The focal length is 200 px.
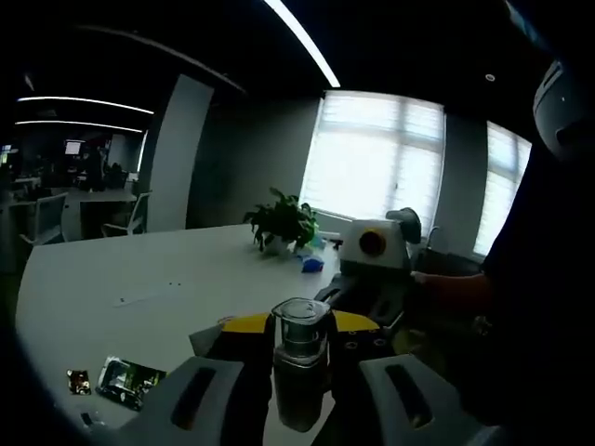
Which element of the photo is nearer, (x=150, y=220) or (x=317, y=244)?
(x=317, y=244)

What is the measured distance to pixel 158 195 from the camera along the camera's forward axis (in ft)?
7.573

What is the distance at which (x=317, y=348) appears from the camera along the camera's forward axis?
96 millimetres

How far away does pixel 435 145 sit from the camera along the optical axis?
186.5cm

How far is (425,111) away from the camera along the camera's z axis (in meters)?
1.855

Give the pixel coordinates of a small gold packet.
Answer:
(78, 381)

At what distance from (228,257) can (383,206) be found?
6.377 ft

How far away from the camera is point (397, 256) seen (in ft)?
0.564

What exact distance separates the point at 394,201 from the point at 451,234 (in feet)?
2.740

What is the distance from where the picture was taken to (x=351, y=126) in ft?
7.622

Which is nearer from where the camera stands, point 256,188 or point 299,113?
point 299,113

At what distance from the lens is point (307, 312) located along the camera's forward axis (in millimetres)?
102

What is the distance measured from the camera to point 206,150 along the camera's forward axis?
130.27 inches

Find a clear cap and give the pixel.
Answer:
[299, 362]

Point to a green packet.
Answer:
[128, 380]

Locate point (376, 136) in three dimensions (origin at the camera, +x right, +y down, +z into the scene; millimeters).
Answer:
(948, -1103, 2198)

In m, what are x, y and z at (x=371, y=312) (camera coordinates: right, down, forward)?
(0.059, 0.076, 0.147)

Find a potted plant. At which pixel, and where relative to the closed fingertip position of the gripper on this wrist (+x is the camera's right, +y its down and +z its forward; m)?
[279,223], offset (-0.113, -0.048, 0.908)

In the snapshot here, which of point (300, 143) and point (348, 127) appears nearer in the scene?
point (348, 127)

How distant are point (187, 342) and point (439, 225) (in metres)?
2.448

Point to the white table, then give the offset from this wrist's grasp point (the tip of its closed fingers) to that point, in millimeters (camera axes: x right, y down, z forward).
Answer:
(139, 269), offset (-612, 128, 422)

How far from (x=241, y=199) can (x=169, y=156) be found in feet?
4.429
